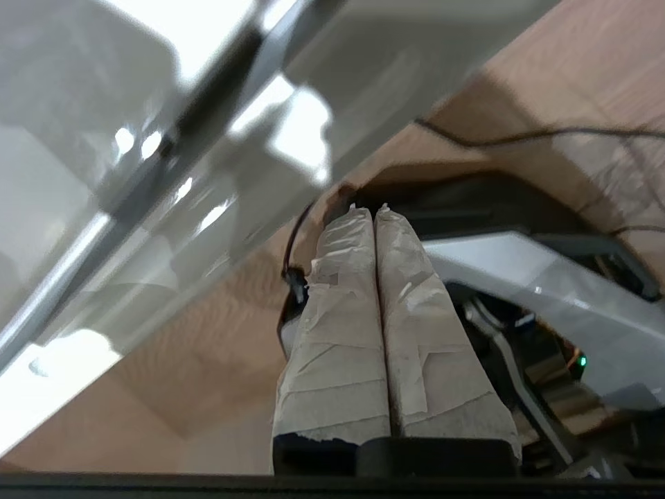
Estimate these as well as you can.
What's the depth of the surface at x=546, y=362 in this frame?
a) 89.7 centimeters b) 167.7 centimeters
a) 89.7 centimeters
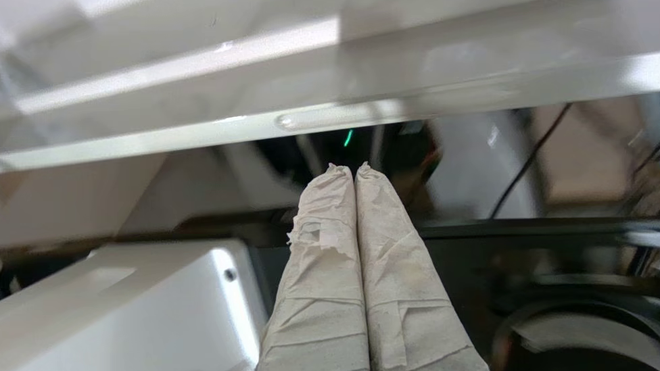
What's the depth of the surface at x=4, y=59 in this frame?
a) 93.4 centimeters b) 53.0 centimeters c) 30.1 centimeters d) 164.4 centimeters
b) 53.0 centimeters
